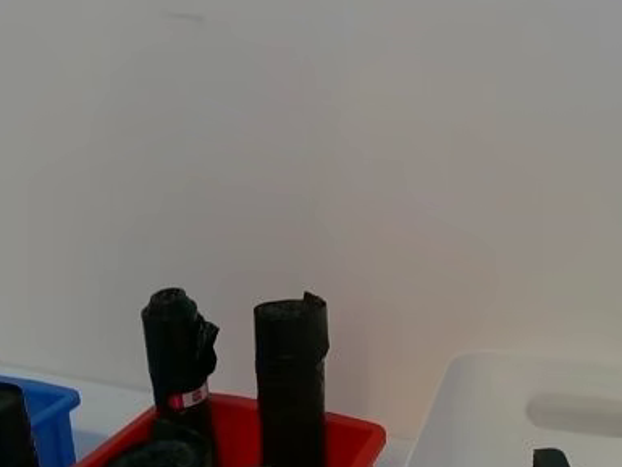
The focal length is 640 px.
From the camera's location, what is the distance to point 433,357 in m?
0.52

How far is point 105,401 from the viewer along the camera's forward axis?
641 mm

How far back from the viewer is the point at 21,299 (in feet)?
2.27

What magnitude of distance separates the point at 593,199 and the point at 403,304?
0.563 feet

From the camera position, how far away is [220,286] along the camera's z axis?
58.6 centimetres

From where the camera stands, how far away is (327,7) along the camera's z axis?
48.9 cm

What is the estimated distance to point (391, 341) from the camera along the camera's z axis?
1.741ft

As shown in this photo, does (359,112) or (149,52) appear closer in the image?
(359,112)

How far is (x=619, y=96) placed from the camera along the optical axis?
41.6 cm

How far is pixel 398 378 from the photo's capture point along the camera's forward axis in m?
0.54

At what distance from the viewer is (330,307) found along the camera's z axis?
1.792ft

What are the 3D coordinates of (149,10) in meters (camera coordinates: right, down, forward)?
(-0.130, -0.183, 0.552)

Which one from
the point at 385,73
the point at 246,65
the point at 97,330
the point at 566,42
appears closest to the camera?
the point at 566,42

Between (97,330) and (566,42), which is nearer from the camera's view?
(566,42)

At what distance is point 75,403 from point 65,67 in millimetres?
295

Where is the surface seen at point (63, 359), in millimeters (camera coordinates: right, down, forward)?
(-255, 132, 689)

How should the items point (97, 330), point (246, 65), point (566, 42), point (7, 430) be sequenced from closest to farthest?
1. point (7, 430)
2. point (566, 42)
3. point (246, 65)
4. point (97, 330)

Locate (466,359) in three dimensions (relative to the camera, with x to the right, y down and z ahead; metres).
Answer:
(0.113, 0.092, 0.451)

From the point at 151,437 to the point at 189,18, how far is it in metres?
0.33

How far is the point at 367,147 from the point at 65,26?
0.29m

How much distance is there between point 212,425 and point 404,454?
0.17 meters

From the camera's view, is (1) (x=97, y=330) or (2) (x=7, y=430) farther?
(1) (x=97, y=330)

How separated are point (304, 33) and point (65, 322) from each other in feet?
1.27
